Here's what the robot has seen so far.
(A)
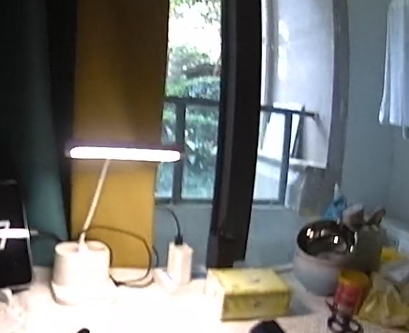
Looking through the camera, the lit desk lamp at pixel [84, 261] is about 585 mm away.
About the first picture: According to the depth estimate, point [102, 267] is 603 mm from the camera.
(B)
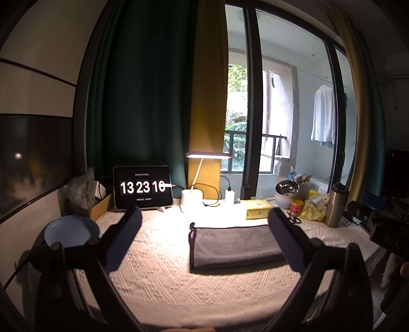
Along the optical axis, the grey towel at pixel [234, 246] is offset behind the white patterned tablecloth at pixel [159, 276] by 121 mm.
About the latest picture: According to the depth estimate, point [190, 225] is 517 mm from the camera.
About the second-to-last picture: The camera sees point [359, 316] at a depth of 597 mm.
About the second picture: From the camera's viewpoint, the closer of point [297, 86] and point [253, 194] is point [253, 194].
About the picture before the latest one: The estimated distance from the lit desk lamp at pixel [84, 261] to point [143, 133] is 227 mm.
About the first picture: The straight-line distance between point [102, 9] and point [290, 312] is 568 mm.
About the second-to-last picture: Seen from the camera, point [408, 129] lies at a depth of 2025 mm.
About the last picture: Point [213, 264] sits 324 mm from the camera.
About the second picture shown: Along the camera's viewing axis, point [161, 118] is 618 mm out.
